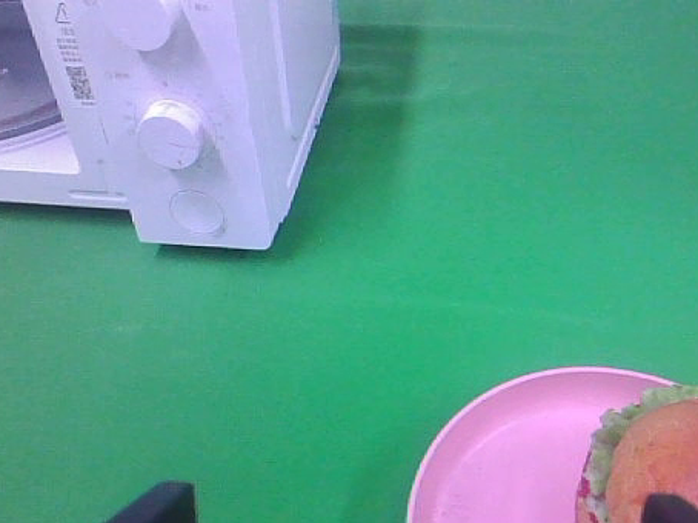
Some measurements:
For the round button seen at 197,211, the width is 3.5 cm.
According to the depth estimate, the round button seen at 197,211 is 51.4 cm from the camera.
